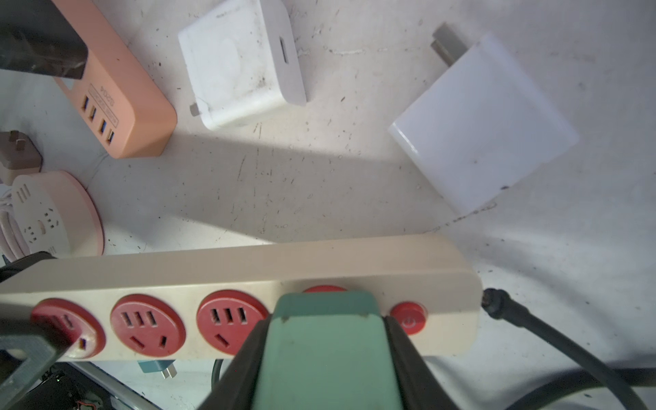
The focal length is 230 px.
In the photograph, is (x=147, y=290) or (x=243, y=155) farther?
(x=243, y=155)

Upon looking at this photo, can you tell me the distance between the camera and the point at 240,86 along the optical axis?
123mm

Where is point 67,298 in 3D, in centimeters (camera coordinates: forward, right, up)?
(11.0, -12.3, -4.4)

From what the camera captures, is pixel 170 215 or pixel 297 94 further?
pixel 170 215

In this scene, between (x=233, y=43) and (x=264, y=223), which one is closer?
(x=233, y=43)

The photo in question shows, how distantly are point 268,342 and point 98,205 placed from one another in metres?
0.298

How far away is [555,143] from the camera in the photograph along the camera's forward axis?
0.086 meters

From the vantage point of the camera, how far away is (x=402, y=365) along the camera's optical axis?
7.2cm

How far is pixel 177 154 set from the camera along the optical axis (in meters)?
0.193

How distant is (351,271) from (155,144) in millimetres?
186

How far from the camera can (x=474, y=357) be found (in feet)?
0.467

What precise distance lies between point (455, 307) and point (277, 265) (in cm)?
7.7

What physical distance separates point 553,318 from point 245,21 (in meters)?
0.215

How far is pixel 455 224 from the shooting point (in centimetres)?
12.9

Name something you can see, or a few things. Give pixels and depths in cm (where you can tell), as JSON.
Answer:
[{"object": "beige power strip", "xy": [248, 262], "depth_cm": 10.9}, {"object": "red switch", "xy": [409, 322], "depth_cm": 9.5}, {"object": "orange USB strip", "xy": [123, 106], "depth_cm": 15.8}, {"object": "green plug", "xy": [327, 347]}]

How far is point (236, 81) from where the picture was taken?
123 millimetres

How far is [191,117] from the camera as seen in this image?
17.8 centimetres

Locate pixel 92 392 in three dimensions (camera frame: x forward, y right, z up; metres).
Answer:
(0.371, -0.374, -0.290)
